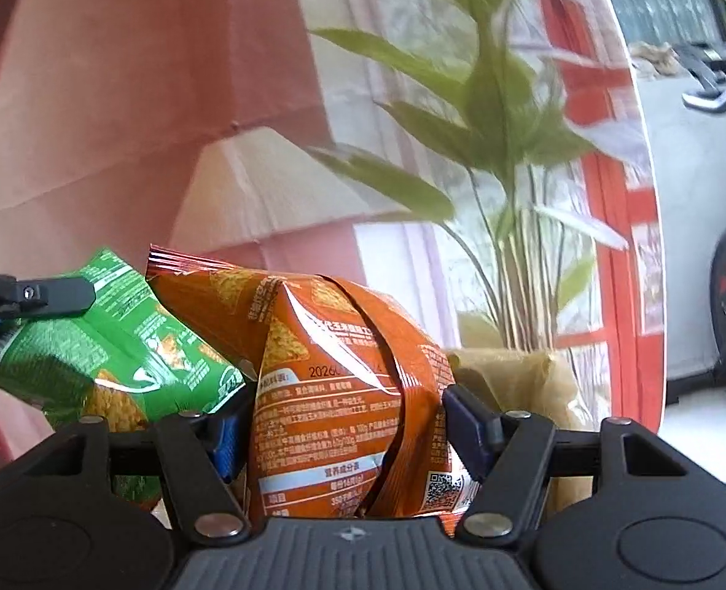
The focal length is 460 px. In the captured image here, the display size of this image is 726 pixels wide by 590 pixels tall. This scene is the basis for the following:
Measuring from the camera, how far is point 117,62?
0.45 metres

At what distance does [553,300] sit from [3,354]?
1.725 feet

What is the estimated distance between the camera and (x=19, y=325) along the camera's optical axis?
0.18 meters

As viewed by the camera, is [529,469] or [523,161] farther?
[523,161]

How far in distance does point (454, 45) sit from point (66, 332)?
1.534 feet

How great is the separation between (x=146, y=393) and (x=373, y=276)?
342 millimetres

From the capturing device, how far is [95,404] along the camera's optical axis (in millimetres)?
193

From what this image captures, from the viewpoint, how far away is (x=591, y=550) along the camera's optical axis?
0.05 meters

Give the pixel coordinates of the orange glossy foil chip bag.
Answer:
(344,382)

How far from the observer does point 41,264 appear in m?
0.50

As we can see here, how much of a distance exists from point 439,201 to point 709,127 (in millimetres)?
1290

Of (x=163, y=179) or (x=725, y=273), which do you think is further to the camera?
(x=725, y=273)

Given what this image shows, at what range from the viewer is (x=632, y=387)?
0.55 meters

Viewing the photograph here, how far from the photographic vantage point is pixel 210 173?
1.580 ft

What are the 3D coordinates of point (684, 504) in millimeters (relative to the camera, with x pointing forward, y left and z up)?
(52, -50, -33)

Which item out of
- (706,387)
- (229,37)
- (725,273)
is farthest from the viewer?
(706,387)

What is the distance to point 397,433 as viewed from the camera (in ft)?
0.36

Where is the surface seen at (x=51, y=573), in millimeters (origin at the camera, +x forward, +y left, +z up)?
(40, 39, -35)
